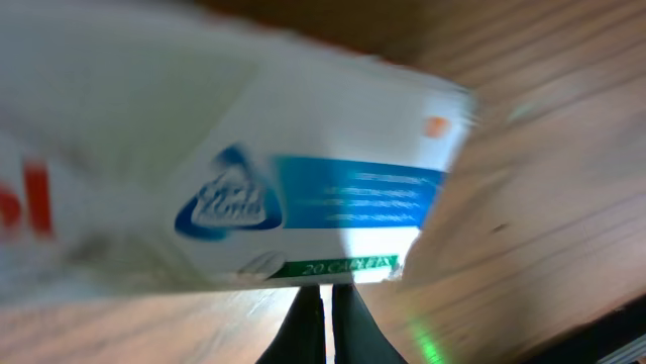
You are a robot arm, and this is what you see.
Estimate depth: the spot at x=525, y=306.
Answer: 19.0 centimeters
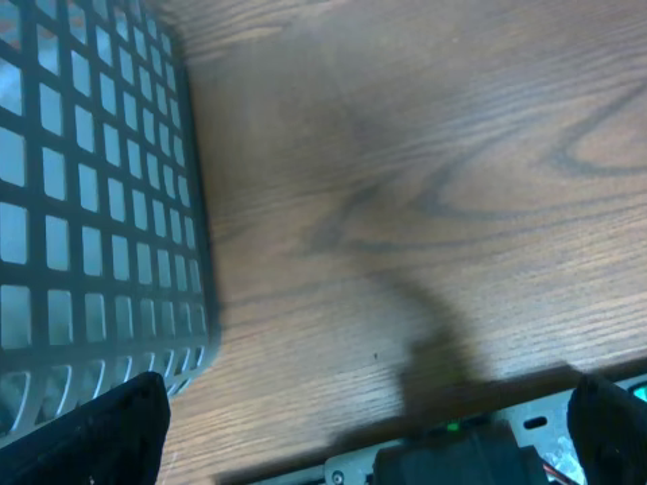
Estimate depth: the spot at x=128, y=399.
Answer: 8.5 centimeters
